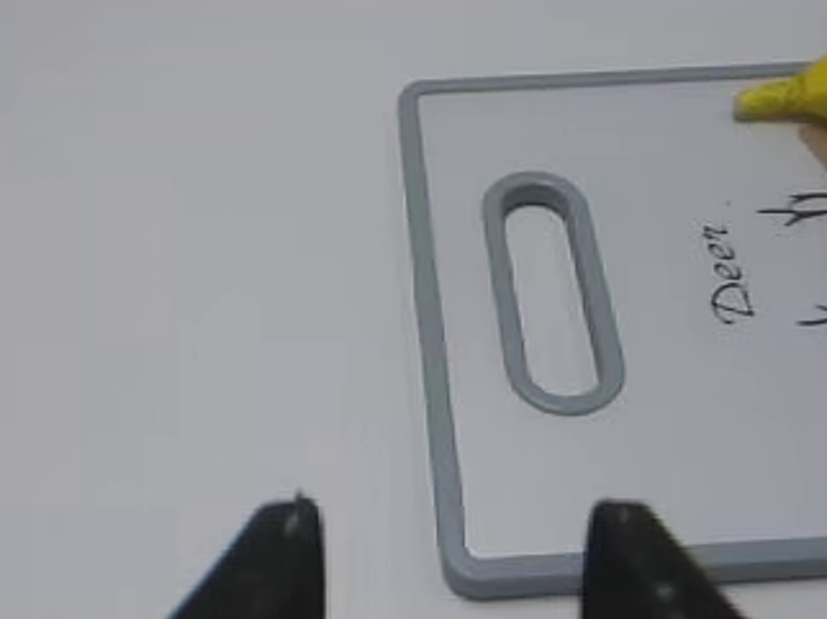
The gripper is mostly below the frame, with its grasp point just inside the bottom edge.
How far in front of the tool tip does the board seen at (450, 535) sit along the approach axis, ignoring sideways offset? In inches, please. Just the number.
9.0
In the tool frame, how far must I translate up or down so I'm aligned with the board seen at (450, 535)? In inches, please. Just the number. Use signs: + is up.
-5.5
